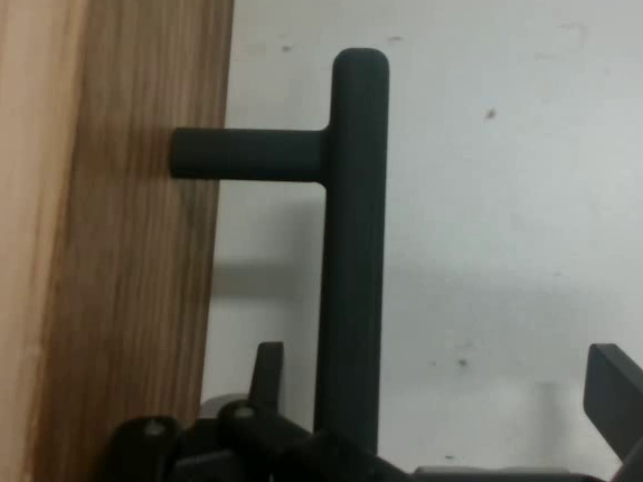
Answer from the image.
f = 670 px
camera depth of pixel 285,63 ... 252 mm
closest to lens, pixel 561,45 or pixel 255,167 ... pixel 255,167
pixel 571,345 z-depth ... 221 mm
dist pixel 255,167 to pixel 482,86 ... 115 mm
pixel 242,78 z-depth ... 253 mm
pixel 561,45–pixel 571,345 distance ... 106 mm
